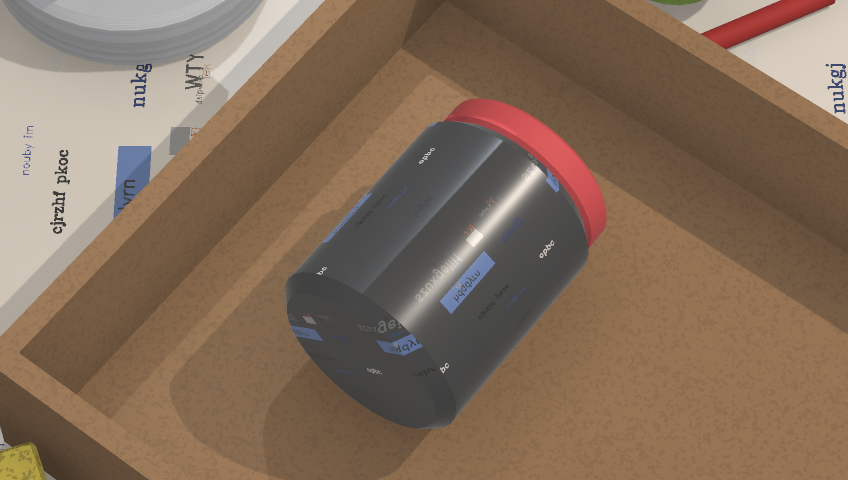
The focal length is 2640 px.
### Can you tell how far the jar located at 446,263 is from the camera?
Around 1039 millimeters.

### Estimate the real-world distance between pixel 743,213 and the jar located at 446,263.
Around 175 millimeters.

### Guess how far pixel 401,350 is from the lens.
Around 1030 millimeters.

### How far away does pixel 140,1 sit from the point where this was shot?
Around 1167 millimeters.

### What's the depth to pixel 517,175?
Around 1060 millimeters.

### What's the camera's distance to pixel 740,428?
Around 1100 millimeters.

